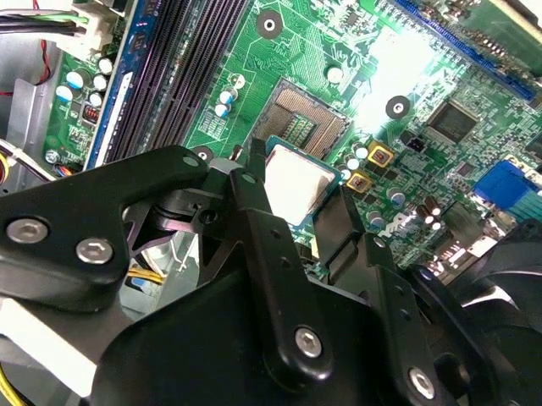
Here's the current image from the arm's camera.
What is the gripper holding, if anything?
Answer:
A square computer processor
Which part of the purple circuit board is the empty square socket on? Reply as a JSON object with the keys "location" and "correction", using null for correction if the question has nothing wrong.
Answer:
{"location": "upper middle of the photo, just above the gripper's fingertips", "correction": "the circuit board is green, not purple"}
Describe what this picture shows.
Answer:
A black robotic gripper holds a square metal-topped chip above a green circuit board with an empty socket, memory slots and cables.
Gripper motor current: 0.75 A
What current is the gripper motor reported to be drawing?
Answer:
0.75 A
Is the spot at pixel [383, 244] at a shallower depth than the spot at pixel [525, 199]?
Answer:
yes
